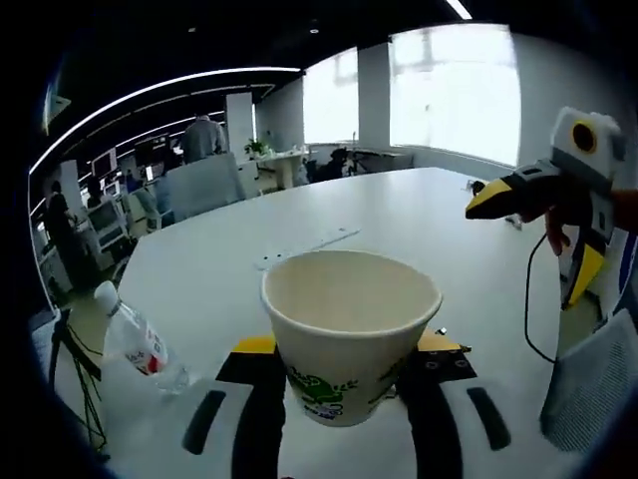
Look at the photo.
**Question:** Distance of point <354, 244> from the lens? Answer in a sentence.
**Answer:** Point <354, 244> is at a depth of 0.53 metres.

**Question:** i need the depth for point <304, 332>
Answer in a sentence.
**Answer:** The distance from the camera to point <304, 332> is 0.06 metres.

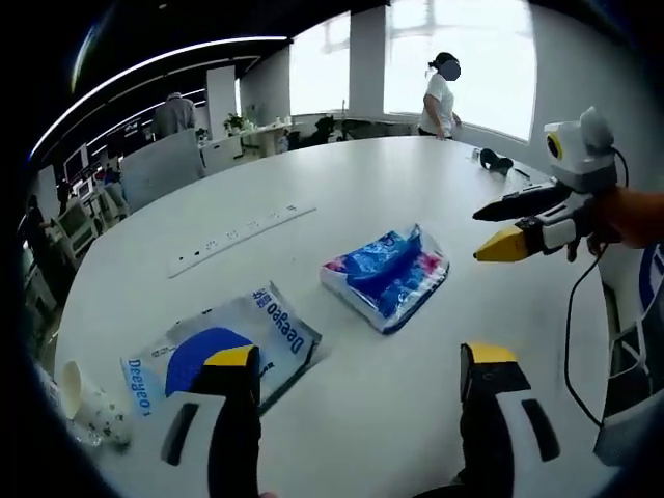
**Question:** Distance of point <190, 165> from the lens? Answer in a sentence.
**Answer:** Point <190, 165> is at a depth of 0.79 metres.

**Question:** i need the depth for point <526, 162>
Answer in a sentence.
**Answer:** The distance from the camera to point <526, 162> is 1.37 metres.

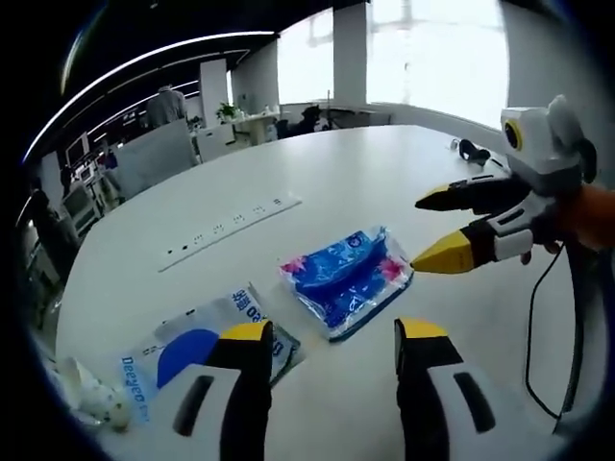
**Question:** Distance of point <396, 274> from the lens? Answer in a sentence.
**Answer:** Point <396, 274> is at a depth of 0.23 metres.

**Question:** i need the depth for point <235, 295>
Answer in a sentence.
**Answer:** The distance from the camera to point <235, 295> is 0.20 metres.

